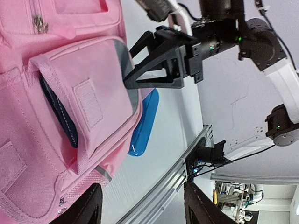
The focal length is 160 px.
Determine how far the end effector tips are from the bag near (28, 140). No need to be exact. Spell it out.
one hundred one millimetres

